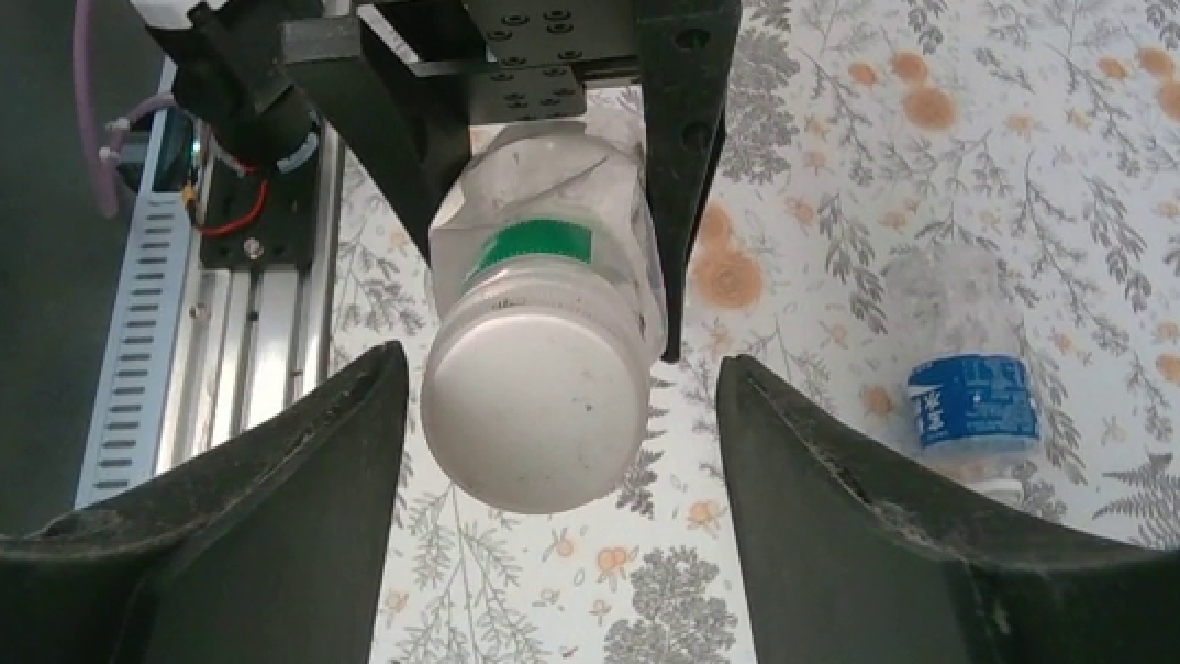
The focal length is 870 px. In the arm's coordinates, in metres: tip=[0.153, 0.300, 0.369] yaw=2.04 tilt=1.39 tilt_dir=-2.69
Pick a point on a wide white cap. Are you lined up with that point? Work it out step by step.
Wide white cap: pixel (539, 396)
Where the gripper would land if lowered straight down: (561, 371)
Gap right in the picture: about -0.004 m
Gap up in the picture: about -0.005 m
Picture right, in the arm's axes = (cos(yaw), sin(yaw)) = (cos(2.04), sin(2.04)) = (-0.452, 0.892)
Picture up, in the arm's axes = (-sin(yaw), cos(yaw)) = (-0.892, -0.452)
Move = gap right * picture right + gap up * picture up = -0.004 * (-0.452, 0.892) + (-0.005) * (-0.892, -0.452) = (0.006, -0.001) m
New position = tip + move = (0.153, 0.300) + (0.006, -0.001) = (0.159, 0.299) m
Distance to move = sqrt(0.006^2 + (-0.001)^2) = 0.006 m
Lined up (within 0.02 m)? 0.006 < 0.02, so yes
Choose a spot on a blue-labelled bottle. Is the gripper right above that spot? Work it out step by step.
Blue-labelled bottle: pixel (970, 403)
Where the gripper would land if lowered straight down: (561, 371)
Gap right in the picture: about 0.240 m
Gap up in the picture: about 0.109 m, ignoring height (the point only appears below the landing spot because of the viewpoint)
Picture right, in the arm's axes = (cos(yaw), sin(yaw)) = (cos(2.04), sin(2.04)) = (-0.452, 0.892)
Picture up, in the arm's axes = (-sin(yaw), cos(yaw)) = (-0.892, -0.452)
Move = gap right * picture right + gap up * picture up = 0.240 * (-0.452, 0.892) + 0.109 * (-0.892, -0.452) = (-0.206, 0.165) m
New position = tip + move = (0.153, 0.300) + (-0.206, 0.165) = (-0.053, 0.465) m
Distance to move = sqrt((-0.206)^2 + 0.165^2) = 0.264 m
Lined up (within 0.02 m)? 0.264 >= 0.02, so no
